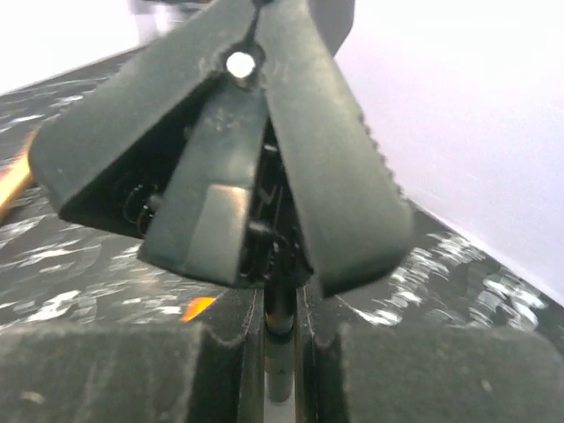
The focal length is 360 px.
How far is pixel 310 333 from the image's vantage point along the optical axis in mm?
72

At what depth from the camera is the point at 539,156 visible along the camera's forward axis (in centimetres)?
43.8

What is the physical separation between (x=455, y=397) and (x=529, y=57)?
486 millimetres

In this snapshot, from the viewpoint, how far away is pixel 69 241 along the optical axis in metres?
0.54

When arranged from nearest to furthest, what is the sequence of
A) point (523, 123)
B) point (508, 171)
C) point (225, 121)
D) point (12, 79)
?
point (225, 121) → point (523, 123) → point (508, 171) → point (12, 79)

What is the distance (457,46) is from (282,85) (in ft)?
1.58

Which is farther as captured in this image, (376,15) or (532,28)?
(376,15)

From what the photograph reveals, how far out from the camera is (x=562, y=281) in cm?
50.2

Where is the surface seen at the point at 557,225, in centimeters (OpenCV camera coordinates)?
(36.7, 1.8, 46.6)

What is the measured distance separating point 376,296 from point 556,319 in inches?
10.04

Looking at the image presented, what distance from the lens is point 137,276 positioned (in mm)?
509

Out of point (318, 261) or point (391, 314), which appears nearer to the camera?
point (318, 261)

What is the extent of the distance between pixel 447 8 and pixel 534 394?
512mm

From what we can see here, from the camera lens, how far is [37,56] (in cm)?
79.3

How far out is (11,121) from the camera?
0.70 m

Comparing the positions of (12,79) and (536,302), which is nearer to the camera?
(536,302)

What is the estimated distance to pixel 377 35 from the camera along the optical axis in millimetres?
517

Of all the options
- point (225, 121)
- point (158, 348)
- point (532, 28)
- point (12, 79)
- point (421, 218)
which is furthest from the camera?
point (12, 79)

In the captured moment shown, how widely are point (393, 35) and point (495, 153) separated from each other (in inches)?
8.48

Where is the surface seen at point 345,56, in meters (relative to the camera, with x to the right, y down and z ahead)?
(0.103, -0.252, 0.580)

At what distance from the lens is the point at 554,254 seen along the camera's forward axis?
49.0 cm

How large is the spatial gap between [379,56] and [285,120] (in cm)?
54.5

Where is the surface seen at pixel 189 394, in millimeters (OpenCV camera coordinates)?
(-10, 20, 39)
